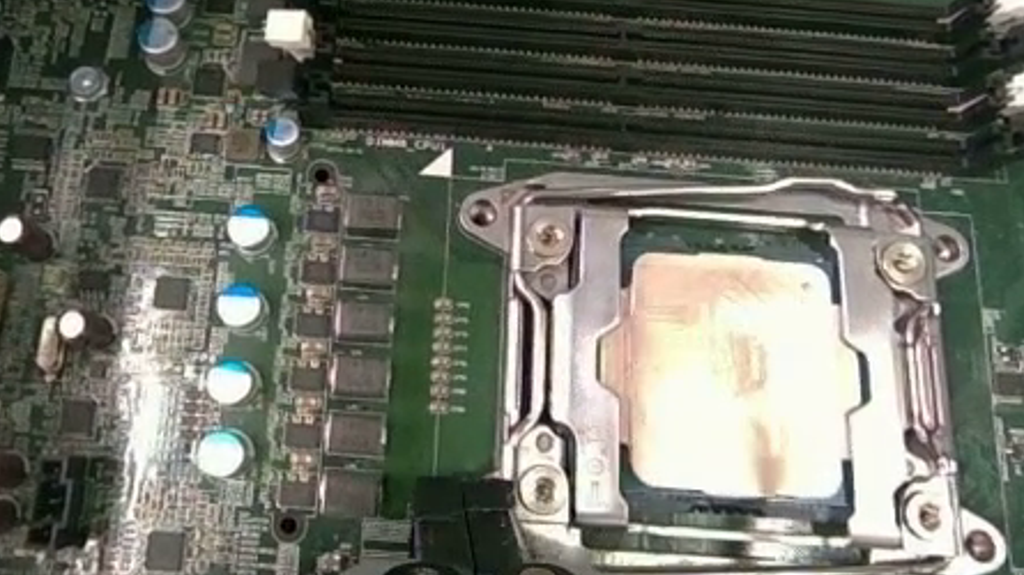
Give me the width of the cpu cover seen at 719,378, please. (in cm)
Looks like 4.9 cm.
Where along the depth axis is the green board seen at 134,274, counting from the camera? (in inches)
Maybe 6.9 in.
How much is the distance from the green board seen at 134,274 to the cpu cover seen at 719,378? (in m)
Just about 0.111 m.
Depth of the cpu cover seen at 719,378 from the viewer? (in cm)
Its depth is about 16.6 cm.
